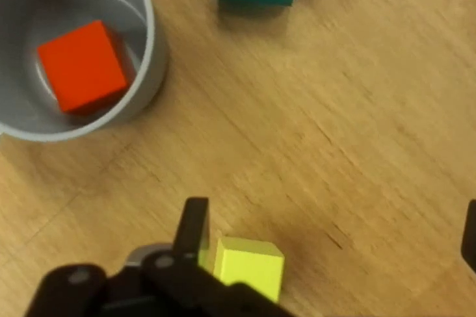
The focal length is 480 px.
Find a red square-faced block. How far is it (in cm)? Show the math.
Pixel: (80, 56)
Edges: (71, 31), (104, 105)
Size in pixels = √((104 - 71)² + (105 - 31)²) = 81 px
True size ≈ 3.5 cm
Distance = focal length · true size / size in pixels = 480 · 3.5 / 81 = 20.7 cm
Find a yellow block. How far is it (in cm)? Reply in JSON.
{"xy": [248, 259], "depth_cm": 21.4}
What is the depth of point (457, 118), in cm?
23.9
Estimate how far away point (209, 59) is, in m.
0.243
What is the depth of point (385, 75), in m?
0.239
